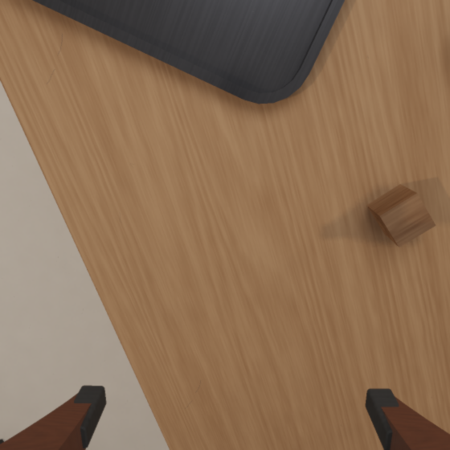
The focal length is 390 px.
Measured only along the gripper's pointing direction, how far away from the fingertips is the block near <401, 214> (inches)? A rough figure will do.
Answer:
4 inches.
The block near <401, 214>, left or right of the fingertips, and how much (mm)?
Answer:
That's 103 millimeters right.
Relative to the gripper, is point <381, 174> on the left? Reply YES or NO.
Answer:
NO
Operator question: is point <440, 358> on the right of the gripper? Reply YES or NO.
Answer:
YES
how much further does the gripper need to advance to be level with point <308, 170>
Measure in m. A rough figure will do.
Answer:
Estimated 0.13 meters.
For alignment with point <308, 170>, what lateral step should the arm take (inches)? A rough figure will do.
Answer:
It's 2 inches right.
